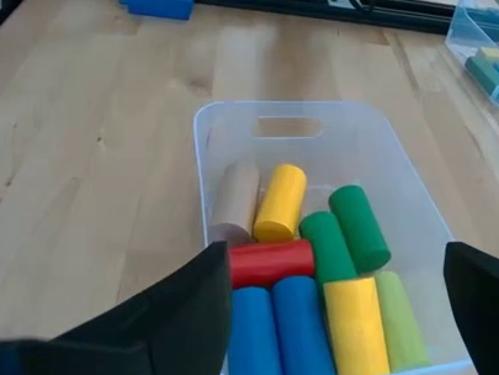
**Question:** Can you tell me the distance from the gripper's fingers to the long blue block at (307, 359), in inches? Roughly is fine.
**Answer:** 5 inches.

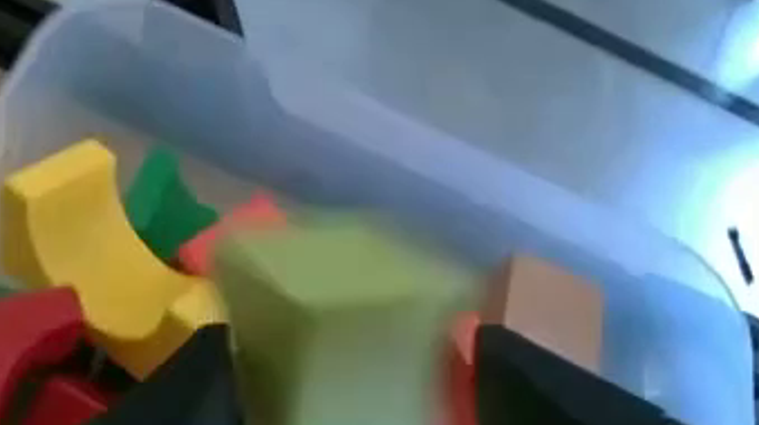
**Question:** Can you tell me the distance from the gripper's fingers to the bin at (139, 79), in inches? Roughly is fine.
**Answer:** 5 inches.

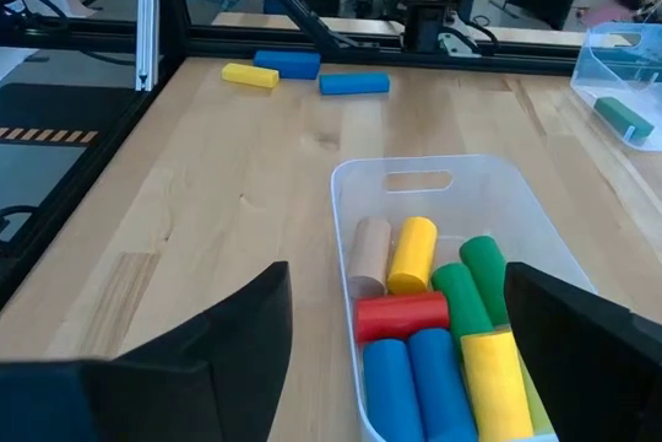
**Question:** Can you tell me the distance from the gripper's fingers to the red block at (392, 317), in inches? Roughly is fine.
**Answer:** 6 inches.

